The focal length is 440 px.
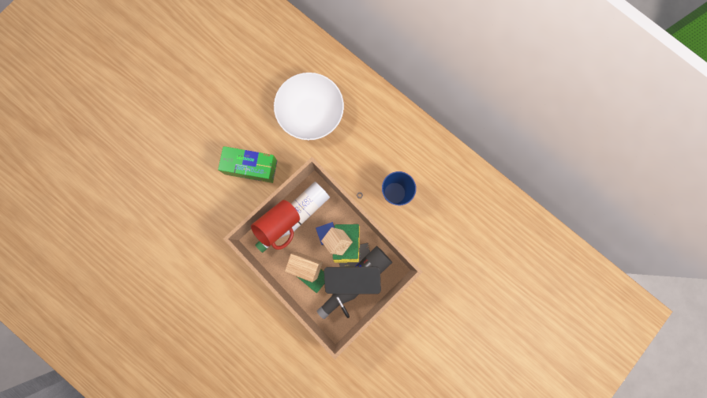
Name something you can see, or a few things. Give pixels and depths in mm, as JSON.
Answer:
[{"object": "block", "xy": [303, 266], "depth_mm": 1108}, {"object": "mug", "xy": [276, 224], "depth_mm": 1064}, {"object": "bowl", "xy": [308, 106], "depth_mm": 1253}]

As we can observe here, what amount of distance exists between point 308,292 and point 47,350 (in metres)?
0.698

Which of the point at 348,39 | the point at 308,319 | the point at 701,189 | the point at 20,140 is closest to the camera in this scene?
the point at 701,189

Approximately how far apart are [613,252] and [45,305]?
5.656ft

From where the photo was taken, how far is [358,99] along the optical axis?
126.4 centimetres

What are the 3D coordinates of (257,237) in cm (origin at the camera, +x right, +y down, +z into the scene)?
(-24.0, 9.6, 110.3)

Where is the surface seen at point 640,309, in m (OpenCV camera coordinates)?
(0.790, 0.303, 1.214)

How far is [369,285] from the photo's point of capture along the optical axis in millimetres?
1102

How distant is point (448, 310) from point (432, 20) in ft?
2.489

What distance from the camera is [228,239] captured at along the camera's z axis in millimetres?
1086

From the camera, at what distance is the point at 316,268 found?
1.104 m

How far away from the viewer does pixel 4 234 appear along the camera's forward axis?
3.902 ft

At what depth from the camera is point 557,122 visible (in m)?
1.089

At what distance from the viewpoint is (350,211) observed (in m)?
1.221

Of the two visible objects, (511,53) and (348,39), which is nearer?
(511,53)

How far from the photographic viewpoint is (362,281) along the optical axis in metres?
1.104

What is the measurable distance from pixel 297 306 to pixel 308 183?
13.13 inches

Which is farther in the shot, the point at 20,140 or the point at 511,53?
the point at 20,140
